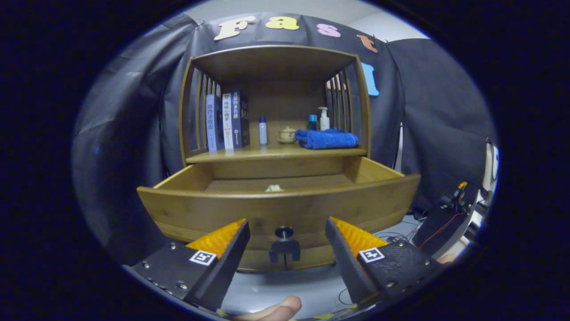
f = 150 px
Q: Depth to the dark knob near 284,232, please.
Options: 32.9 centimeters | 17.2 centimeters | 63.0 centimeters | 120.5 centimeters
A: 17.2 centimeters
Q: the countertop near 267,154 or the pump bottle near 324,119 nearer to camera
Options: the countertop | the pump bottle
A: the countertop
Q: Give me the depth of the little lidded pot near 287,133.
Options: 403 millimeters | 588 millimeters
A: 588 millimeters
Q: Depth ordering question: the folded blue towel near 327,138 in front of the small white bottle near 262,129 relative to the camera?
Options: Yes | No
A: Yes
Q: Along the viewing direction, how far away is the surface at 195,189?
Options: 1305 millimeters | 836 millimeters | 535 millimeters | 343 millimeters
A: 343 millimeters
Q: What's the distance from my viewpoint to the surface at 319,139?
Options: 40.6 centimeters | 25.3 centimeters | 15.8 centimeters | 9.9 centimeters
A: 40.6 centimeters
